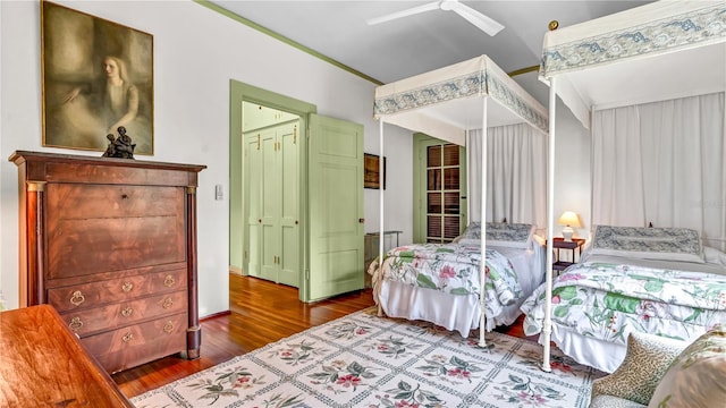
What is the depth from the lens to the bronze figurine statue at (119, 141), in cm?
226.0
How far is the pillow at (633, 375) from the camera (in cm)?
120.0
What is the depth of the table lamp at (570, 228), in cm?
397.1
